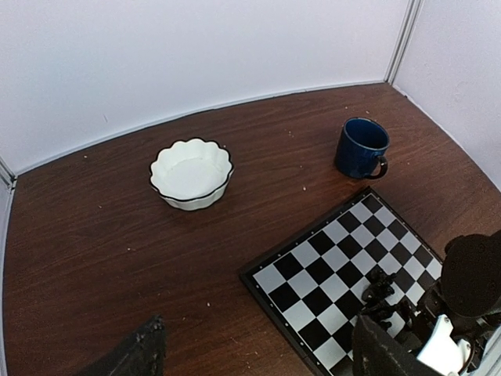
Query: What's the distance between the gripper's fingertips and the dark blue mug (mm)?
Result: 402mm.
Query: What's the distance between the gripper's fingertips and the white scalloped bowl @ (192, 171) (mm)?
Result: 395mm.
